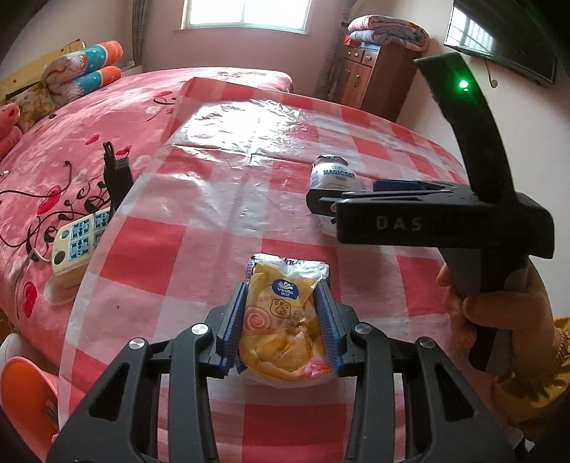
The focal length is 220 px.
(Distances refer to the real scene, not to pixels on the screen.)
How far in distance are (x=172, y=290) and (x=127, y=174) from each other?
0.605 ft

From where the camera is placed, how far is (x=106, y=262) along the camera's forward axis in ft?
0.391

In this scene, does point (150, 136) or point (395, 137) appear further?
point (150, 136)

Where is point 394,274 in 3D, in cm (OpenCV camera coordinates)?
(9.1, 3.3, 15.7)

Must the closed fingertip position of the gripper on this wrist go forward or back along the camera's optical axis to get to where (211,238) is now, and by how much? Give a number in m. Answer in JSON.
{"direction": "forward", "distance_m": 0.019}

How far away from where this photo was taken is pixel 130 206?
0.153 m

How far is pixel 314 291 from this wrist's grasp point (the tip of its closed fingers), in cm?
2.8

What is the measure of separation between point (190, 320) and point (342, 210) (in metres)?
0.102

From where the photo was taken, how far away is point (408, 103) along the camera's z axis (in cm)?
111.6

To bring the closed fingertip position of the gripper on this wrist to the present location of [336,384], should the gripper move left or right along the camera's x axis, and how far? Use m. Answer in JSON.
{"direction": "right", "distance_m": 0.032}

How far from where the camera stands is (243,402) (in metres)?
0.088

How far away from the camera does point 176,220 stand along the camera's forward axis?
0.504 feet

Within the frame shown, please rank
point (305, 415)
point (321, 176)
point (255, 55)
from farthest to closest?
point (255, 55), point (321, 176), point (305, 415)

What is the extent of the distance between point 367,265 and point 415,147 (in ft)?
1.109

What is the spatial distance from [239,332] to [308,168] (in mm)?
182

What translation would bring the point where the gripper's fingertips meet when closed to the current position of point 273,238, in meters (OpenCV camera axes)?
(-0.006, -0.031, 0.029)

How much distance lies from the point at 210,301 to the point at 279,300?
4.7cm

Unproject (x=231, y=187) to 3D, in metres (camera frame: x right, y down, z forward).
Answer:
(-0.044, -0.040, 0.186)

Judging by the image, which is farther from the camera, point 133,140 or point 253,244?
point 133,140

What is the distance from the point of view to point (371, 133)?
33.4cm

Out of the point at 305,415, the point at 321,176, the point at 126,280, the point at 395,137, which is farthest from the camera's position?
the point at 395,137

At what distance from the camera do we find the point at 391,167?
10.54 inches

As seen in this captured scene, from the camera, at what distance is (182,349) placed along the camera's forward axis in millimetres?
62

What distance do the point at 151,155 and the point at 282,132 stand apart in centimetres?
28.2

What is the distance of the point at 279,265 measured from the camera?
0.388 ft

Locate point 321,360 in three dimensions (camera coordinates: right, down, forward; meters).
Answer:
(0.018, 0.057, 0.084)

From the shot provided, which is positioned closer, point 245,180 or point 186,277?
point 186,277
